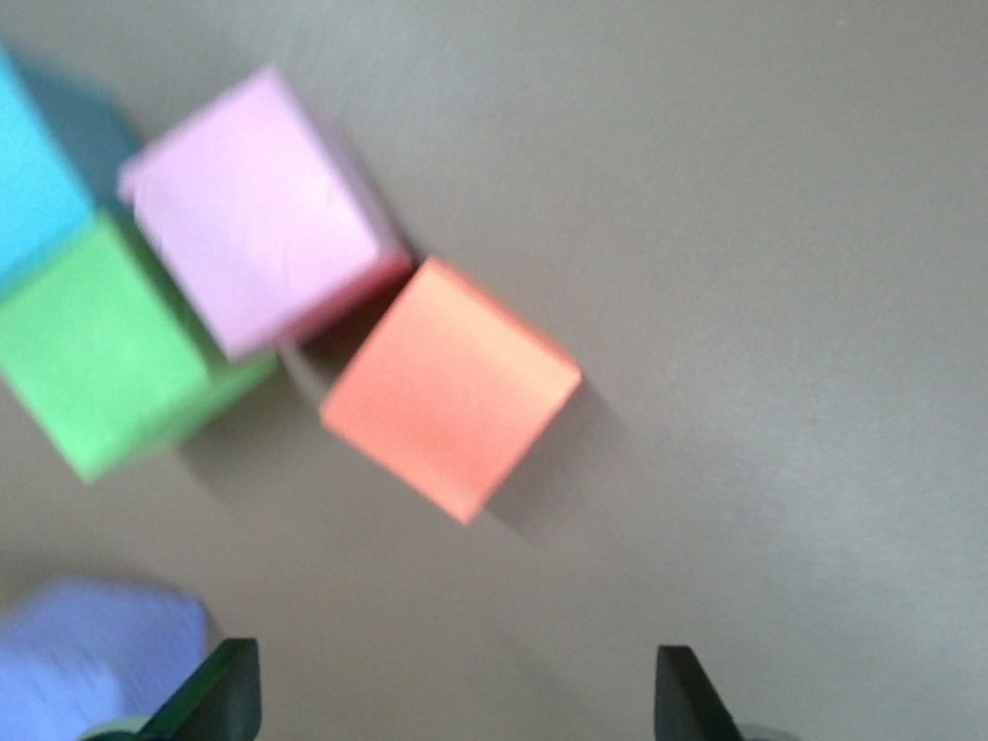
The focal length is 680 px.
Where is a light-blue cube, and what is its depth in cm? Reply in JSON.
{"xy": [87, 653], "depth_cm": 25.5}
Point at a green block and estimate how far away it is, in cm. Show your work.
Position in the image: (100, 347)
Endpoints: (36, 418), (181, 296)
Size in the image = sqrt((181 - 36)^2 + (418 - 296)^2) = 189 px
True size ≈ 6.3 cm
Depth = focal length * true size / size in the image = 680 * 6.3 / 189 = 22.7 cm
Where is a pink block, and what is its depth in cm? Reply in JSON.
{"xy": [270, 230], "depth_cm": 20.7}
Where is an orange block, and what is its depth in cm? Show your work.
Position in the image: (451, 390)
Endpoints: (391, 470), (510, 312)
Size in the image = sqrt((510 - 391)^2 + (470 - 312)^2) = 198 px
True size ≈ 6.4 cm
Depth = focal length * true size / size in the image = 680 * 6.4 / 198 = 22.0 cm
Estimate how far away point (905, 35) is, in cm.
24.0
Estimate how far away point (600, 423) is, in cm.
27.3
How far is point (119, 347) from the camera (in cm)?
21.7
